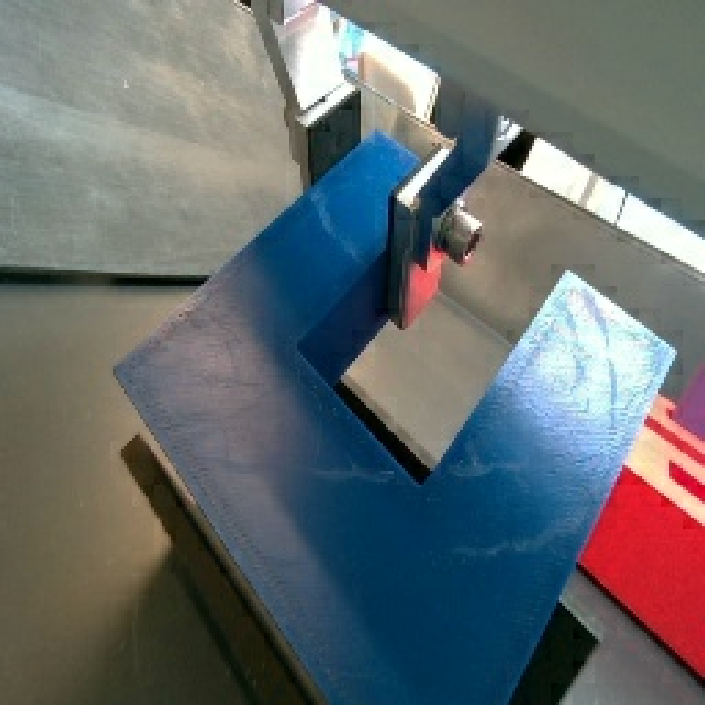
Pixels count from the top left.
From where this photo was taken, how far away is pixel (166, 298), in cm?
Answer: 27.4 centimetres
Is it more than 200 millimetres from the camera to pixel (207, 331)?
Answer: no
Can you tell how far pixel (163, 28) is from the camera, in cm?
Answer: 32.3 centimetres
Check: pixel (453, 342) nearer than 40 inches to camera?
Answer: yes
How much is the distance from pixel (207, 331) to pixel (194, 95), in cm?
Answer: 27.7 centimetres
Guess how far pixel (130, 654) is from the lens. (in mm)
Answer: 120 millimetres
